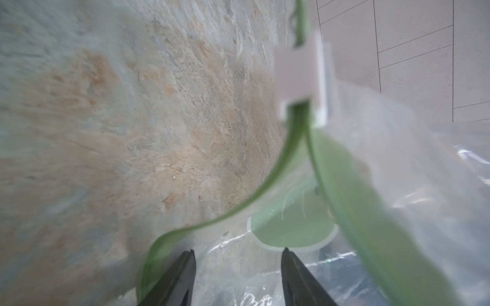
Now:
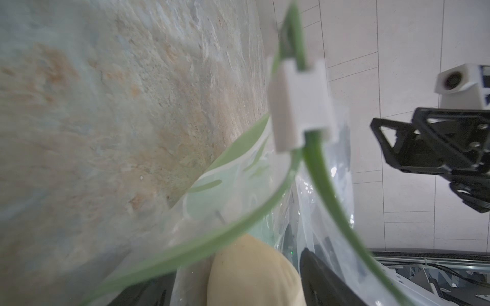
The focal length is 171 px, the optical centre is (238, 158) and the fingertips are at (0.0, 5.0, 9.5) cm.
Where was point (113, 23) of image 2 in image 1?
[150, 24]
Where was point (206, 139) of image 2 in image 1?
[239, 137]
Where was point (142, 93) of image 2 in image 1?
[176, 93]
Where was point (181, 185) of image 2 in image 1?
[213, 185]
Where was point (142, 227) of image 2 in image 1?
[174, 226]
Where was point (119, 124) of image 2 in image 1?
[154, 124]
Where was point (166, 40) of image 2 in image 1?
[200, 37]
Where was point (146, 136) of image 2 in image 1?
[179, 135]
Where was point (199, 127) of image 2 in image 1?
[232, 124]
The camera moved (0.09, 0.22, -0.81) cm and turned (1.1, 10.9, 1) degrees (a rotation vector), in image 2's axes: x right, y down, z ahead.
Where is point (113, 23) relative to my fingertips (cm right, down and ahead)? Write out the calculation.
In image 1: (150, 24)
Lens distortion: small
Without the rotation = (150, 24) rotated by (-1.1, -10.9, -1) degrees = (103, 14)
Parallax in x = 103 - 113 = -10 px
Pixels from centre = 103 - 238 = -135 px
Depth = (focal length × move right - pixels from centre × move ahead) / parallax = (171 × 0.09 - (-135) × (-0.81)) / (-10) = (15.39 - 109.35) / (-10) = -93.96 / (-10) = 9.4 cm
Right of the camera ≈ -6.9 cm
Down from the camera ≈ -7.0 cm
Offset = (right, down, depth) - fingertips = (-6.9, -7.0, 9.4) - (0.0, 5.0, 9.5) = (-6.9, -12.0, -0.1) cm
Between the fingers? no
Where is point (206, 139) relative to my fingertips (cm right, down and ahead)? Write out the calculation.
In image 1: (239, 137)
Lens distortion: small
Without the rotation = (239, 137) rotated by (-1.1, -10.9, -1) degrees = (206, 140)
Parallax in y = 140 - 139 = 1 px, too small to triangulate
Depth by eye ≈ 15.1 cm
Right of the camera = (x - centre x) × depth / focal length = (206 - 238) × 15.1 / 171 = -2.8 cm
Down from the camera = (y - centre y) × depth / focal length = (139 - 158) × 15.1 / 171 = -1.7 cm
Offset = (right, down, depth) - fingertips = (-2.8, -1.7, 15.1) - (0.0, 5.0, 9.5) = (-2.8, -6.7, 5.6) cm
Between the fingers? no
